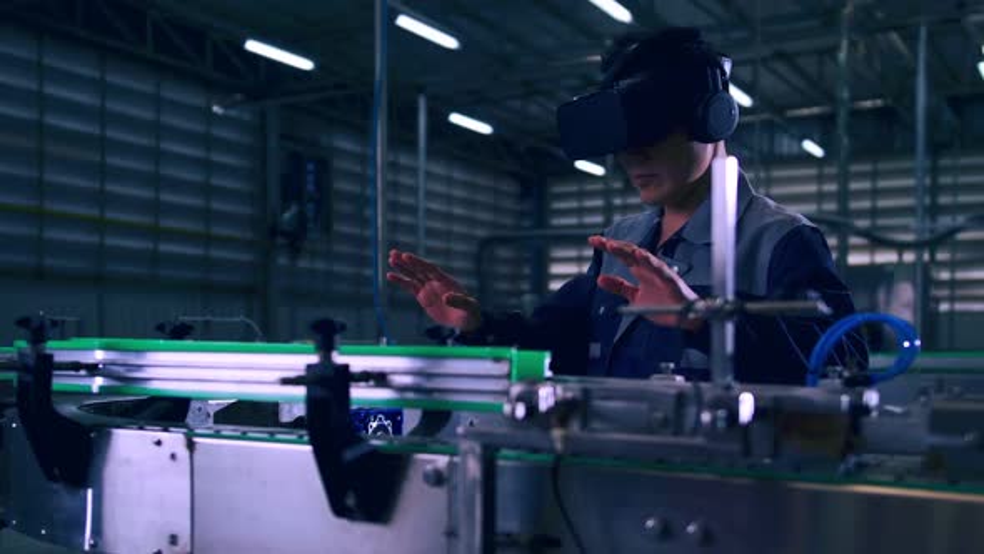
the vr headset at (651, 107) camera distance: 2.52 m
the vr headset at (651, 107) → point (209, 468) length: 1.03 m
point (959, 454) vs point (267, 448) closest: point (959, 454)
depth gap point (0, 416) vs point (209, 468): 0.37 m
